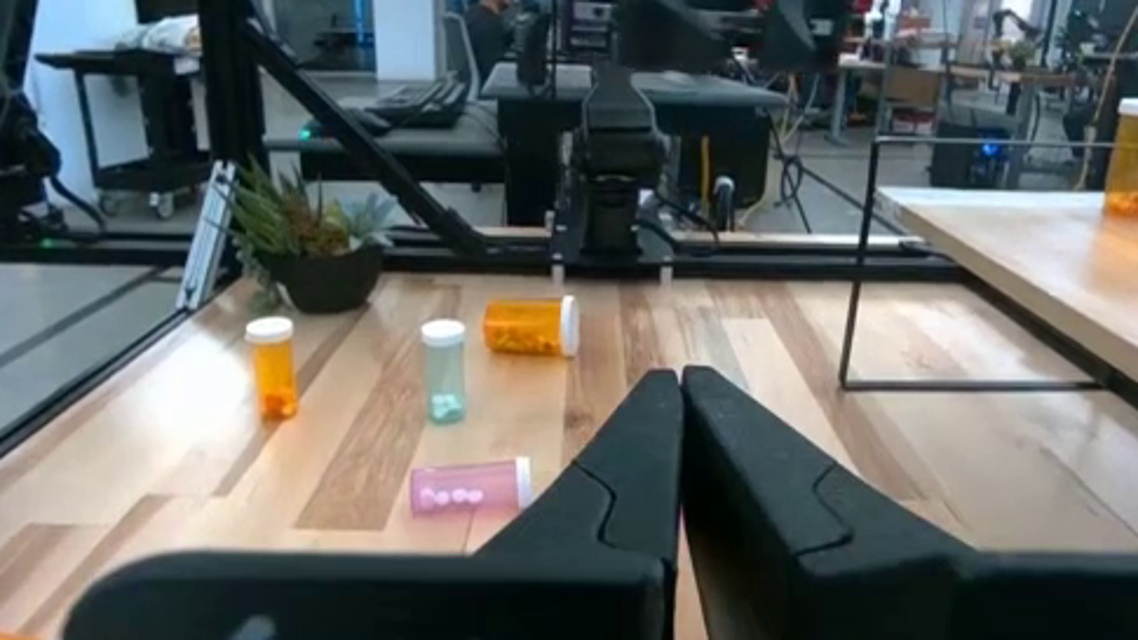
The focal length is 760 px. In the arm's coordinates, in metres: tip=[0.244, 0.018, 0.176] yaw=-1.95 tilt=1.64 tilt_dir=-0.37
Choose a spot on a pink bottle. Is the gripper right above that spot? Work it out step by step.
Pink bottle: at (482, 486)
Going straight down, the gripper lands: below the image
Error right in the image: about -0.080 m
Error up in the image: about 0.272 m
Image right, in the arm's axes = (cos(yaw), sin(yaw)) = (cos(-1.95), sin(-1.95)) = (-0.370, -0.929)
Image up, in the arm's axes = (-sin(yaw), cos(yaw)) = (0.929, -0.370)
Move = error right * image right + error up * image up = -0.080 * (-0.370, -0.929) + 0.272 * (0.929, -0.370) = (0.282, -0.026) m
Target = tip + move = (0.244, 0.018) + (0.282, -0.026) = (0.526, -0.008) m
Distance to move = sqrt(0.282^2 + (-0.026)^2) = 0.283 m
Lined up (within 0.02 m)? 0.283 >= 0.02, so no
